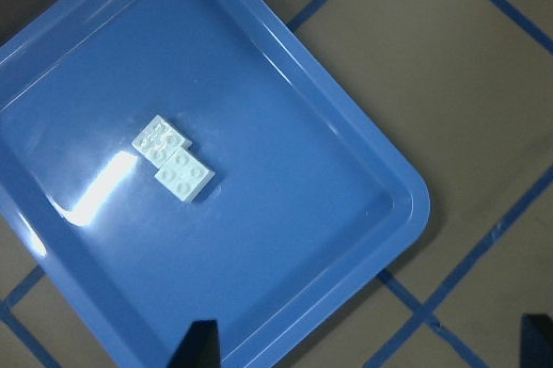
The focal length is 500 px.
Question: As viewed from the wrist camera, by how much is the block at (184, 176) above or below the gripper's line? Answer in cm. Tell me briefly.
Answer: That's 1.1 centimeters up, gripper frame.

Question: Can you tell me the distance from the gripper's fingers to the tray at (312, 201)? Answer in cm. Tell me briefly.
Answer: approx 25.0 centimeters

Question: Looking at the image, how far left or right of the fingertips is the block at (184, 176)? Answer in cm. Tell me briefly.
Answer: Just about 12.9 centimeters left.

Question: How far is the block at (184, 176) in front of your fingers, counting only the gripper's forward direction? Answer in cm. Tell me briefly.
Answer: Estimated 23.7 centimeters.

